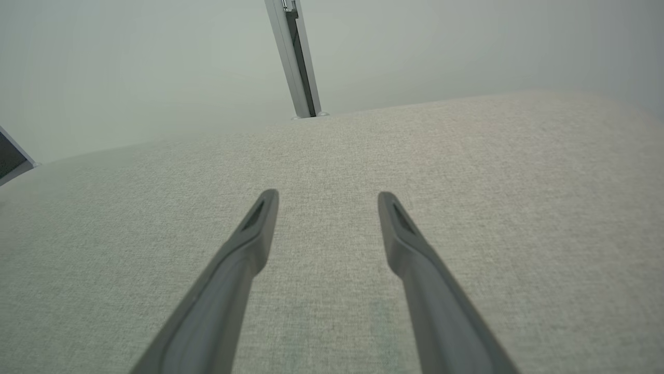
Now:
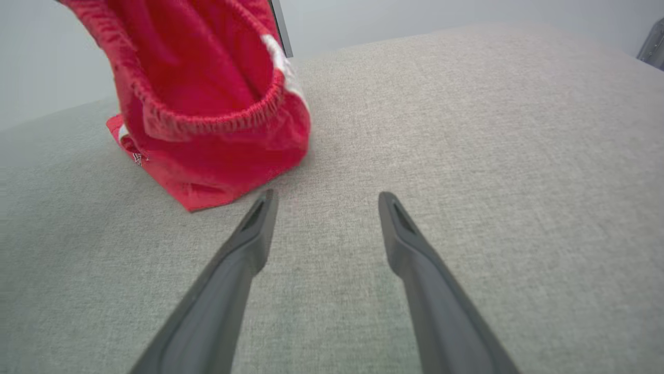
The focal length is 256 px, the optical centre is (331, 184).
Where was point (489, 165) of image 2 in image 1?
[574, 321]
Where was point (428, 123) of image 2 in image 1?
[489, 242]
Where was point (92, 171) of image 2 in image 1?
[108, 254]
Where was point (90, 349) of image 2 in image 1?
out of view
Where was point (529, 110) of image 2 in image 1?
[610, 232]
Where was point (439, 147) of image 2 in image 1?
[508, 283]
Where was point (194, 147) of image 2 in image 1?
hidden
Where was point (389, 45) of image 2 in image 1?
[428, 116]
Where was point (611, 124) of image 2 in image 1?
out of view
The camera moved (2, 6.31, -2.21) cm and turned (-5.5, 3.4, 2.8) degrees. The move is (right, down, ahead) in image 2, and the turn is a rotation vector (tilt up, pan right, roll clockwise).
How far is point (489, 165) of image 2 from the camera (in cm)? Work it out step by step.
Same point in image 1: (574, 321)
Lens distortion: too large to triangulate
Estimated depth ~ 15.9 cm
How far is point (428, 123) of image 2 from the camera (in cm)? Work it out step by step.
Same point in image 1: (489, 242)
Lens distortion: small
Corrected for the turn = (489, 242) rotated by (5.5, -3.4, -2.8) degrees = (468, 208)
Shift in y = 208 - 123 = 85 px
Pixels from centre = 208 - 184 = 24 px
Depth = (focal length * move down - pixels from centre * move ahead) / shift = (256 * 6.31 - 24 * (-2.21)) / 85 = (1615.36 - (-53.04)) / 85 = 1668.4 / 85 = 19.6 cm
